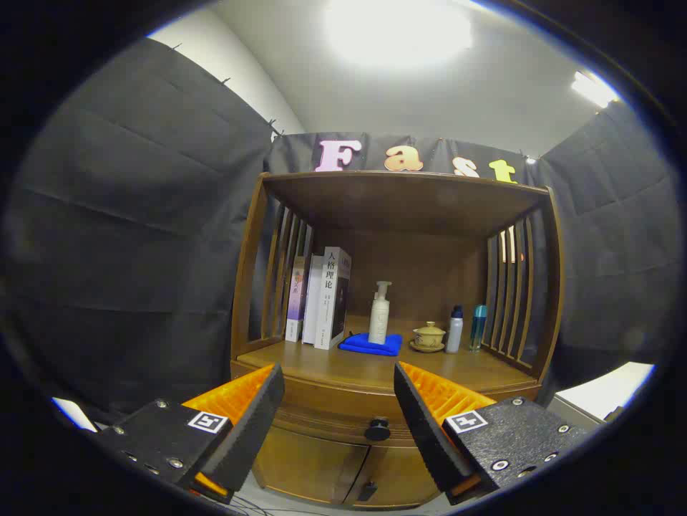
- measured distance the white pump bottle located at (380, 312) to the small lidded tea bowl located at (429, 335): 13.4 cm
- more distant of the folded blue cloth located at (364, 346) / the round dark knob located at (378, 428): The folded blue cloth
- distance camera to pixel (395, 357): 46.3 cm
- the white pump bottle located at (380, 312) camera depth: 54.5 cm
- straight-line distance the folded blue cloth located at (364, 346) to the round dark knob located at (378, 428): 25.5 cm
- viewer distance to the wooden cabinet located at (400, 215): 54.3 cm
